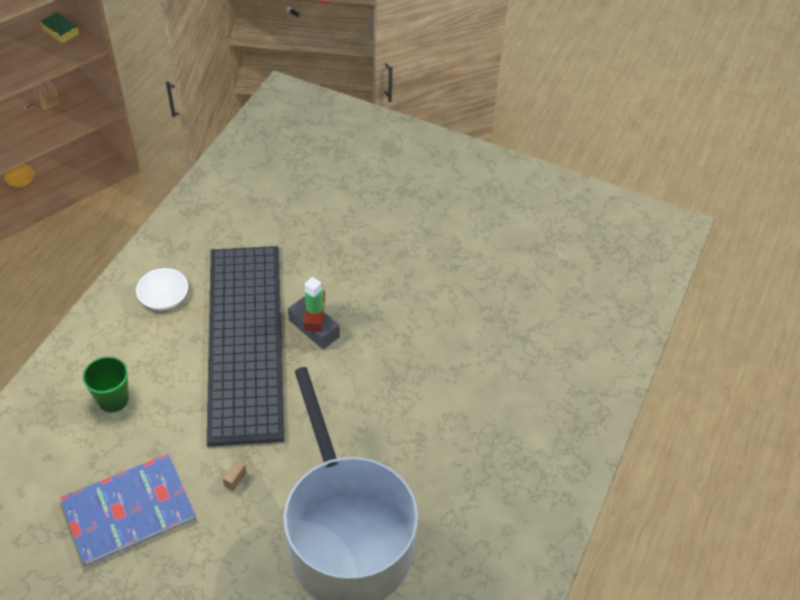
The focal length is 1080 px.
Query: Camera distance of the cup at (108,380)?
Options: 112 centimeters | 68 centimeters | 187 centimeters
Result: 187 centimeters
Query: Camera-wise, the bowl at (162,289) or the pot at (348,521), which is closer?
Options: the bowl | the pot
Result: the pot
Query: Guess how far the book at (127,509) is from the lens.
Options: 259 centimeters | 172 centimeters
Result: 172 centimeters
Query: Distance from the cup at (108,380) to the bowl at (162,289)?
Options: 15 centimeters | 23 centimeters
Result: 23 centimeters
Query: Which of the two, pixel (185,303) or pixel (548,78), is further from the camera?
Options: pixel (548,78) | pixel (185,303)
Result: pixel (548,78)
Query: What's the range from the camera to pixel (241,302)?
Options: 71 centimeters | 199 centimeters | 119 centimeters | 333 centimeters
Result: 199 centimeters
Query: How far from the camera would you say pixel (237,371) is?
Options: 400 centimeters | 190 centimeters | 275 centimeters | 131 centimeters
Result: 190 centimeters
